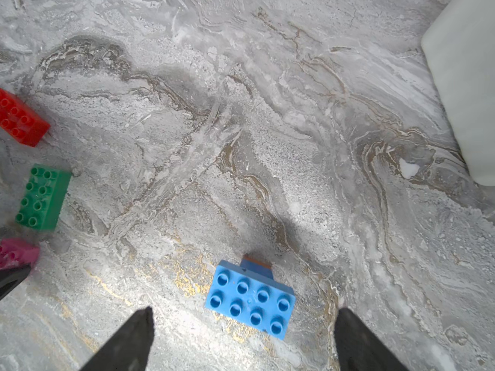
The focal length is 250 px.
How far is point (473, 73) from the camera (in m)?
0.227
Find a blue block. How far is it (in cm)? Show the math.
Location: (246, 296)
Endpoints: (212, 282), (290, 315)
Span in the image = sqrt((290 - 212)**2 + (315 - 282)**2) = 85 px
True span ~ 6.4 cm
Distance from the camera = focal length * true span / span in the image = 250 * 6.4 / 85 = 18.8 cm
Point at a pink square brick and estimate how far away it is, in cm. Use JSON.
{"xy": [16, 254], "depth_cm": 25.6}
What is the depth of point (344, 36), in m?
0.296
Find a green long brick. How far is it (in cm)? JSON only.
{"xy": [46, 188], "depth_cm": 26.7}
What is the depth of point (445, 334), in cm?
25.6
